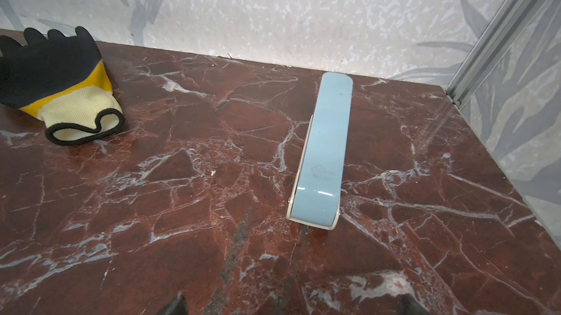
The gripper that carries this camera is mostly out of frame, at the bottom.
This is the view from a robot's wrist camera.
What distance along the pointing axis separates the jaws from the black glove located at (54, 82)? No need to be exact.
about 20 centimetres

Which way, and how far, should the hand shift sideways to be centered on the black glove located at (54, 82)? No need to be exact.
26 centimetres to the left

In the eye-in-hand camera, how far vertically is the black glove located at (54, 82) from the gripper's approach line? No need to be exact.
8 centimetres up

